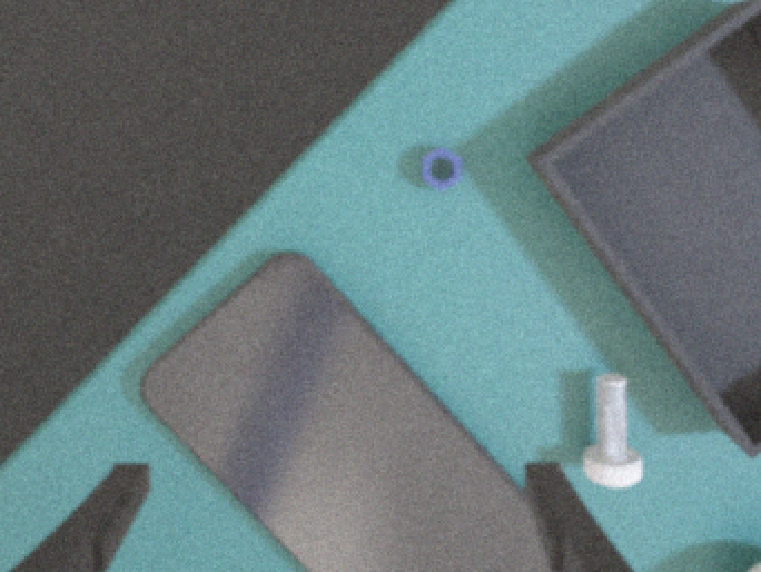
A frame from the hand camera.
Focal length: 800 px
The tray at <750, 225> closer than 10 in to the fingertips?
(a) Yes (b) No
(a)
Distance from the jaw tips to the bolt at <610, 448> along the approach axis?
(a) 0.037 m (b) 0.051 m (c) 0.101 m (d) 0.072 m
(c)
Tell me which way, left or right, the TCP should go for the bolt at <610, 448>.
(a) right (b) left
(a)
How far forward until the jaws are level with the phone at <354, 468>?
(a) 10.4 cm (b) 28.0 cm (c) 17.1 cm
(a)
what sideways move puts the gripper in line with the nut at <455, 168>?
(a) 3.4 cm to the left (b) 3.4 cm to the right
(b)
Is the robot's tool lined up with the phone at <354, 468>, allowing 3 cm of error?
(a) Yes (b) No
(b)
